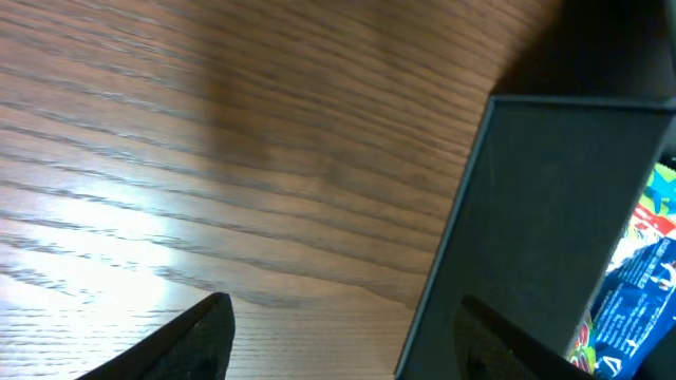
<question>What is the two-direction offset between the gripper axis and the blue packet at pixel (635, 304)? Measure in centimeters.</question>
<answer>19 centimeters to the right and 9 centimeters down</answer>
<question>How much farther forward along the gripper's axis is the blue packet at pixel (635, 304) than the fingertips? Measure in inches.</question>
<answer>4 inches</answer>
